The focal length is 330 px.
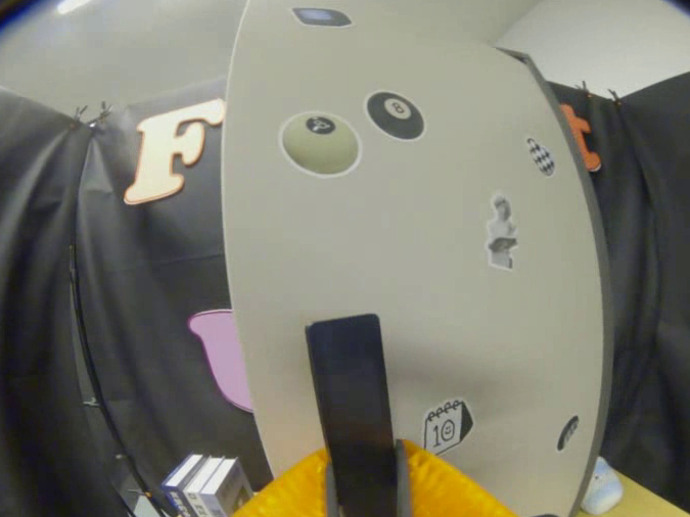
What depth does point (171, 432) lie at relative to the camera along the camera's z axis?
67.2 cm

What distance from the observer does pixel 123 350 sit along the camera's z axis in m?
0.686

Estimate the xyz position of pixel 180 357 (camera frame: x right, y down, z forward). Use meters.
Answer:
(-0.402, 0.252, 0.703)

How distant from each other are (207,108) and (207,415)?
0.908 meters

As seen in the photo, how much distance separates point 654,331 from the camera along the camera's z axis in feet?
2.469

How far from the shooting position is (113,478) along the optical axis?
55.9cm

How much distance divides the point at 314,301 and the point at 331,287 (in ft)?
0.042

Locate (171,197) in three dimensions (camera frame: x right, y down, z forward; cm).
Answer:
(-42.7, -18.9, 74.2)

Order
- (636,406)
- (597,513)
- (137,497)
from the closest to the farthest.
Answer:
(597,513) → (137,497) → (636,406)

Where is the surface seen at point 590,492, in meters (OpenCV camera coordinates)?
(0.519, 0.540, 0.383)

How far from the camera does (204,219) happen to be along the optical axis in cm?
73.9

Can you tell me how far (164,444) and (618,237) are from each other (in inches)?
58.90

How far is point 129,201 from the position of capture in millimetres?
737

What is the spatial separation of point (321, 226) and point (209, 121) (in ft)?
2.622

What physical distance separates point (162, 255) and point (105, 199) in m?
0.287

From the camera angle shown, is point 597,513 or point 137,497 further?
point 137,497

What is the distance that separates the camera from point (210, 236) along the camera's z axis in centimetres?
73.6

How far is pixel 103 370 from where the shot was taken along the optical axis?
2.156 ft

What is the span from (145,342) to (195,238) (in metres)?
0.318

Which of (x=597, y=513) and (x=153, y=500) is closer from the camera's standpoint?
(x=597, y=513)

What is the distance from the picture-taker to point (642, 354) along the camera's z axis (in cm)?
75.0

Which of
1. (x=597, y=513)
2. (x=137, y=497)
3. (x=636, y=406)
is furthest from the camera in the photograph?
(x=636, y=406)
